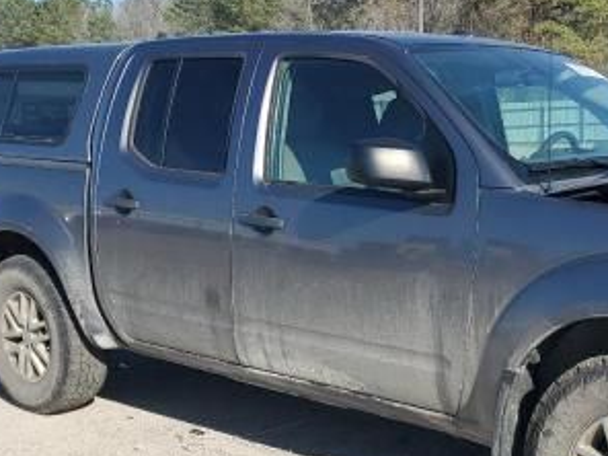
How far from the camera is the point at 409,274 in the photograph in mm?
3758

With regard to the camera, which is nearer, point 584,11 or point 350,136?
point 350,136

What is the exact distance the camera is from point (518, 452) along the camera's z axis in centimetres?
363

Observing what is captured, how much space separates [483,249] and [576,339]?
446 mm

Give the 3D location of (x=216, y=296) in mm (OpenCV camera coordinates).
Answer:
(-374, 301, 4538)

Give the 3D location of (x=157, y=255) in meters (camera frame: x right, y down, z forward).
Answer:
(-0.66, 0.13, 4.81)

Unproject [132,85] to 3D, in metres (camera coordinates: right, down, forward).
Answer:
(-0.81, -0.68, 5.17)

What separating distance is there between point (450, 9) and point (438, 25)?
1.08m

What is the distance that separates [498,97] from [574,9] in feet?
154

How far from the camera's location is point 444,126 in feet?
12.3

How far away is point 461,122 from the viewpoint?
3.74 meters

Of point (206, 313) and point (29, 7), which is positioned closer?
point (206, 313)

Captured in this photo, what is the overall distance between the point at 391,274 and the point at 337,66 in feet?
3.18

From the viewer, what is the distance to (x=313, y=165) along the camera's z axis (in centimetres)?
428

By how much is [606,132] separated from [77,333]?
9.44 ft

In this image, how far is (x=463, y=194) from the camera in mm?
3631

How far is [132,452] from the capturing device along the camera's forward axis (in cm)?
505

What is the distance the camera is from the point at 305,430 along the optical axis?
526cm

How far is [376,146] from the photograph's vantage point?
3.57 meters

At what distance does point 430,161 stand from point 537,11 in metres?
47.7

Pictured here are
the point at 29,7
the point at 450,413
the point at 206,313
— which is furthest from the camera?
the point at 29,7

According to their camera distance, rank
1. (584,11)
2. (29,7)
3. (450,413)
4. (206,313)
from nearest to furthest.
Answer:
(450,413) < (206,313) < (584,11) < (29,7)
